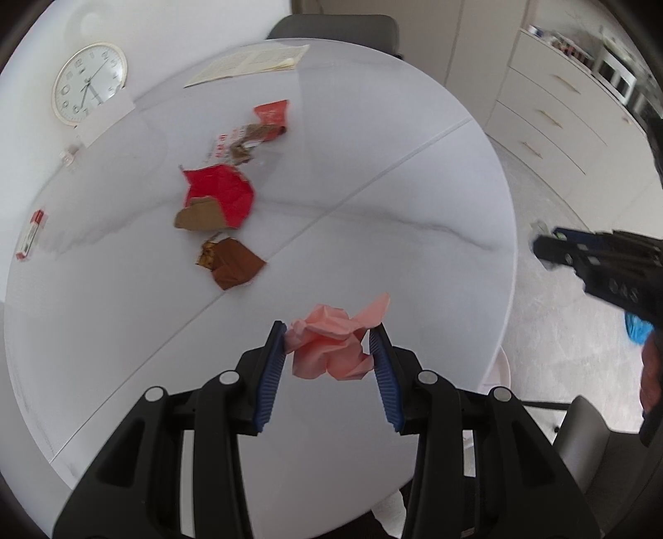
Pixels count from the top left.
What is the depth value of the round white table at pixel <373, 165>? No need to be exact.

That's 30 centimeters.

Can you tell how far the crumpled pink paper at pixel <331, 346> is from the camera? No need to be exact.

Somewhere near 10 centimeters.

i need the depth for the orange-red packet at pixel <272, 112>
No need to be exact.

Somewhere near 32 centimeters.

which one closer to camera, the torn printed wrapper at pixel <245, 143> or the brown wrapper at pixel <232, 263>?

The brown wrapper is closer.

